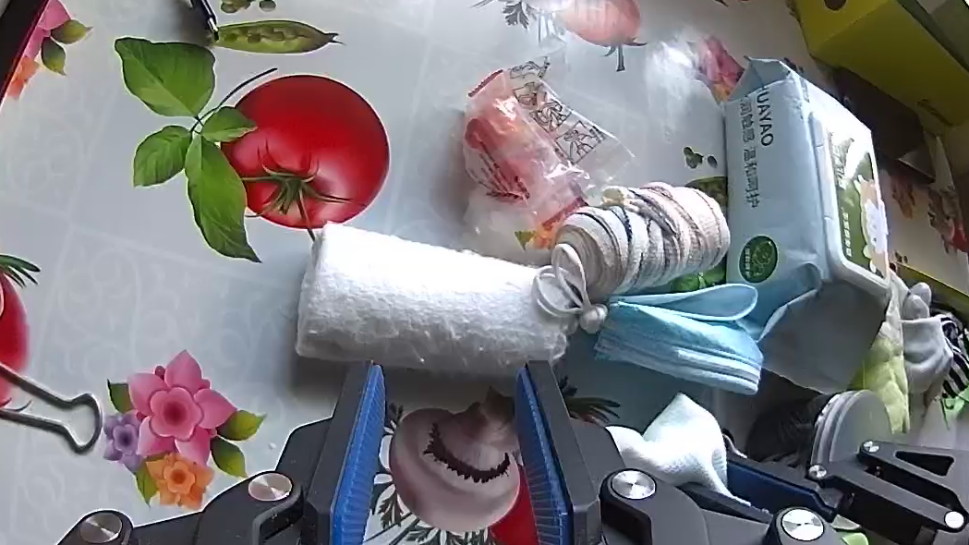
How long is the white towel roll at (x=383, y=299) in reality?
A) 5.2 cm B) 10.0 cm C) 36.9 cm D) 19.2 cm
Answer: B
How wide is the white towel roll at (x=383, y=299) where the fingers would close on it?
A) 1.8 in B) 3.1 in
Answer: A
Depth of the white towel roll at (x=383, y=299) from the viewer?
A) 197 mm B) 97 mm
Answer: A
